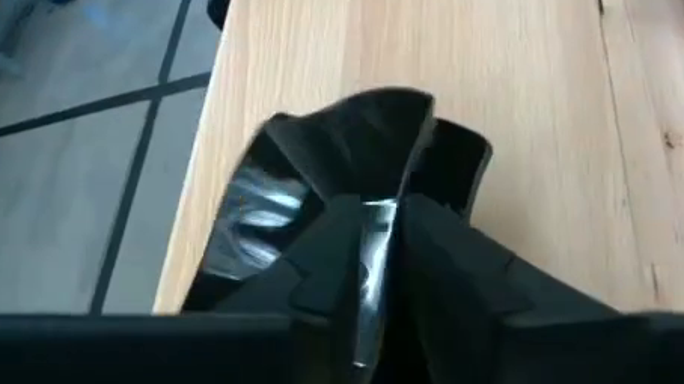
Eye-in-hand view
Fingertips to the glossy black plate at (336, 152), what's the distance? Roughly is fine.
1 in

